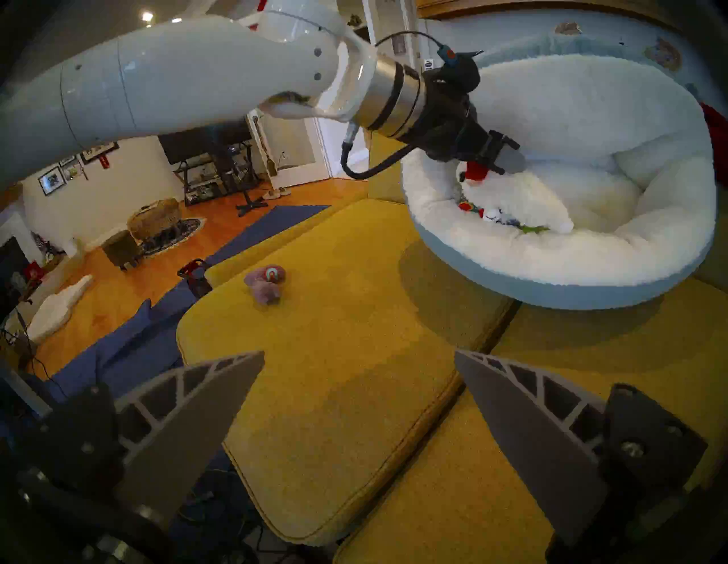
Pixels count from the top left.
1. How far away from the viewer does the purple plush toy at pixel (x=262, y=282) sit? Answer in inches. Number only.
21.3
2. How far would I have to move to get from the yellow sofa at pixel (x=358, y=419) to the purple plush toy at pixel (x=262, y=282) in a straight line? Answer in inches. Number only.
12.8
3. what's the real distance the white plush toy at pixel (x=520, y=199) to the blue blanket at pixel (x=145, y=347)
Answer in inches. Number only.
80.7
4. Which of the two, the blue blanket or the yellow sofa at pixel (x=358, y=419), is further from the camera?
blue blanket
